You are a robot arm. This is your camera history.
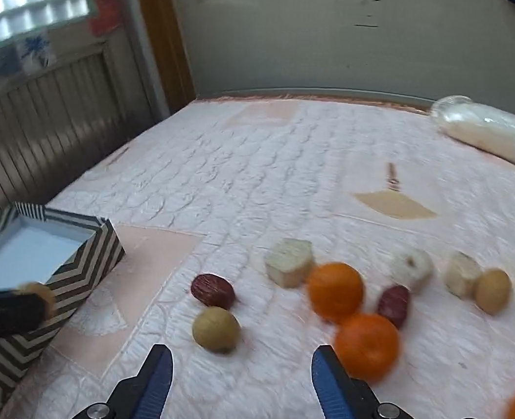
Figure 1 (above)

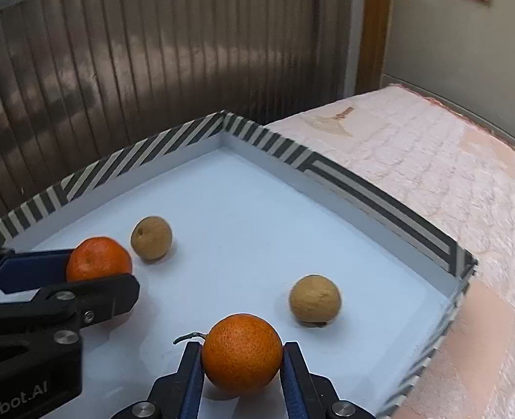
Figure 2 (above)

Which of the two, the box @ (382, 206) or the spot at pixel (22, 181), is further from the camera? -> The farther one is the spot at pixel (22, 181).
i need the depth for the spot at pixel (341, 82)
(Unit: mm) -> It's roughly 645 millimeters from the lens.
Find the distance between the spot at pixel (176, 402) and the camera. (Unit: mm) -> Depth: 71 millimeters.
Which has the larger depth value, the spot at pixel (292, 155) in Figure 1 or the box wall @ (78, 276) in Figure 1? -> Probably the spot at pixel (292, 155) in Figure 1.
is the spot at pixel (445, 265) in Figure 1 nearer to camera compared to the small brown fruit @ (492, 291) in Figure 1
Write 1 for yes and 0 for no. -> 0
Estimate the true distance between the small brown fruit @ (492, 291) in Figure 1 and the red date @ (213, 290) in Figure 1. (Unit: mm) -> Around 170 millimeters, point to point.
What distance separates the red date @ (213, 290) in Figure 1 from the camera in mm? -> 167 millimeters, roughly.
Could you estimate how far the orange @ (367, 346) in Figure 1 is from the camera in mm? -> I'd say 114 millimeters.
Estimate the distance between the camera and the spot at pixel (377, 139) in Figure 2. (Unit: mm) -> The depth is 312 millimeters.
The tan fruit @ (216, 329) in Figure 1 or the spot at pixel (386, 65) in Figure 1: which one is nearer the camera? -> The tan fruit @ (216, 329) in Figure 1 is closest.
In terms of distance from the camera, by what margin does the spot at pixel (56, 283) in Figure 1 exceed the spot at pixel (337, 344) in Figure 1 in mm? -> By about 42 millimeters.
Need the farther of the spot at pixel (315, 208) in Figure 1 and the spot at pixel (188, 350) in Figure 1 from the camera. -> Farther: the spot at pixel (315, 208) in Figure 1
